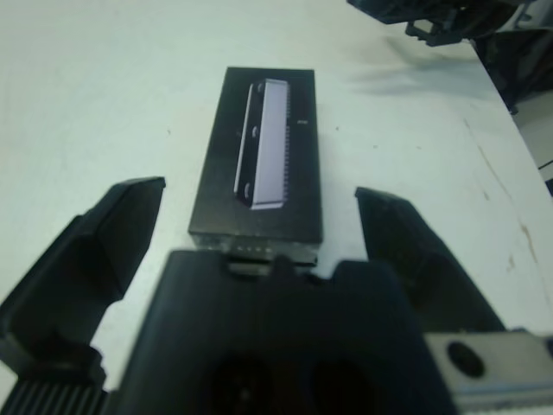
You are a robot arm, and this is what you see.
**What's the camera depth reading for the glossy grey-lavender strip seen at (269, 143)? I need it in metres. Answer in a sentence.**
The camera's distance to the glossy grey-lavender strip seen at (269, 143) comes out to 0.126 meters.

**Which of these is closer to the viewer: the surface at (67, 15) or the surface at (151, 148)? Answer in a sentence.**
Checking the surface at (67, 15) against the surface at (151, 148), the one with less depth is the surface at (151, 148).

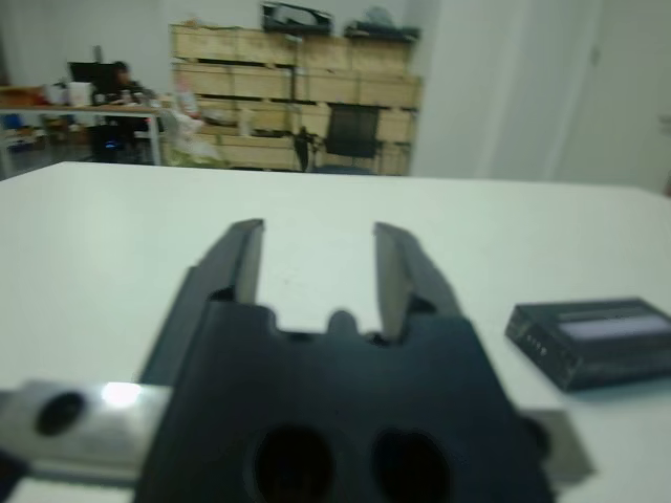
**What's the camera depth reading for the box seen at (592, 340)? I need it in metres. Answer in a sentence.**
The camera's distance to the box seen at (592, 340) comes out to 0.190 meters.

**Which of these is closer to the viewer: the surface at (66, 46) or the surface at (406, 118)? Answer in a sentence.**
Checking the surface at (66, 46) against the surface at (406, 118), the one with less depth is the surface at (406, 118).

